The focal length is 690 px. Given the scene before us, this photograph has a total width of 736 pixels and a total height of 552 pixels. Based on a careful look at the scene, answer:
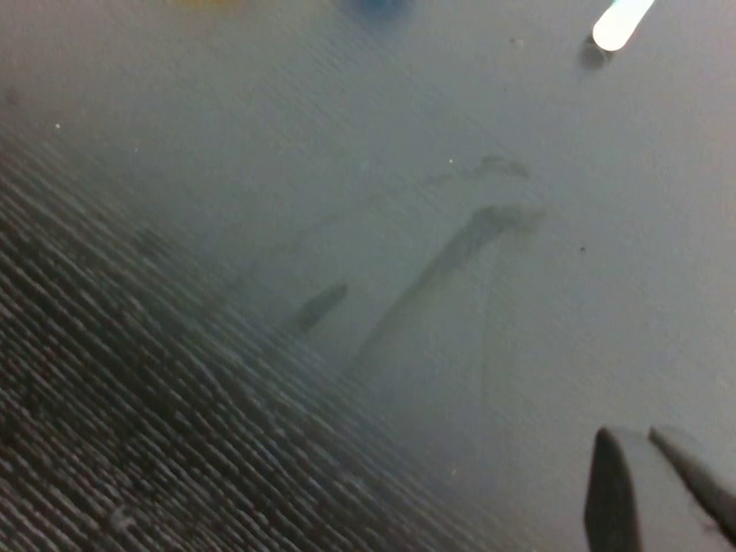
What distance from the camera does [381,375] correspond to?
0.295 m

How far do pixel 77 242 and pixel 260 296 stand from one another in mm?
75

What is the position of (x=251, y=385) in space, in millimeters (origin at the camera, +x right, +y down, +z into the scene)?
(-43, 41, 278)

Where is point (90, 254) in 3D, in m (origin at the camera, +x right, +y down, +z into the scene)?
(-0.107, -0.012, 0.279)

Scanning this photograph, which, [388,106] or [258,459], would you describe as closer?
[258,459]

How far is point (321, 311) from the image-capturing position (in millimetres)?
299

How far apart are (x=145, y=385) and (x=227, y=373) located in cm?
3.1

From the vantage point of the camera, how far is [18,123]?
0.961 ft

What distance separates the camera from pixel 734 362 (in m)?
0.354

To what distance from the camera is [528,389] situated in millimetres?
314

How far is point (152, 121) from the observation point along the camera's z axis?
0.311 metres

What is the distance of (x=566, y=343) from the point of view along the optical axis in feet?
1.082

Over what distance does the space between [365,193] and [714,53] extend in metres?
0.280

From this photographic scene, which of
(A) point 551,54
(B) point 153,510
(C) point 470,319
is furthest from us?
(A) point 551,54

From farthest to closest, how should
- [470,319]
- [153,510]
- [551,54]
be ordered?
[551,54] → [470,319] → [153,510]

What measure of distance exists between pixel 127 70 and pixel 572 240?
9.05 inches

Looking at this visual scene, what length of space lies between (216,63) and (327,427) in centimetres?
18.0

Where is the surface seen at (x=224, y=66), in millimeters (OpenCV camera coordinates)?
(-64, -104, 333)

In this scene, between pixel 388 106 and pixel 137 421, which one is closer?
pixel 137 421

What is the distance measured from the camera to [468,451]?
29.2 centimetres

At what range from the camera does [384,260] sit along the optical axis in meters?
0.320

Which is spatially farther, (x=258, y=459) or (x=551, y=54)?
(x=551, y=54)

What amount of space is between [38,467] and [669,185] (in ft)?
1.128
